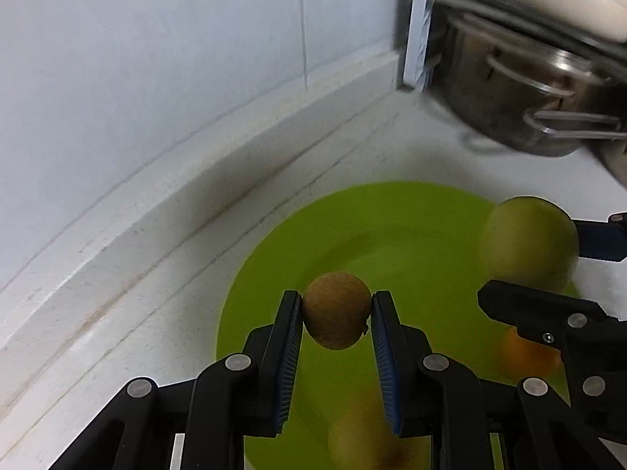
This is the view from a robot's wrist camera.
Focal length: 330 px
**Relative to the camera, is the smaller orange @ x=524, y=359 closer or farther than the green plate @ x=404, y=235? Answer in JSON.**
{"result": "closer"}

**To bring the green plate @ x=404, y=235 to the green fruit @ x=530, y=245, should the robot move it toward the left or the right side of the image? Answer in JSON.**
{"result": "right"}

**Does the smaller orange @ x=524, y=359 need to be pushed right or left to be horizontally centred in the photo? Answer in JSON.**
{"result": "left"}

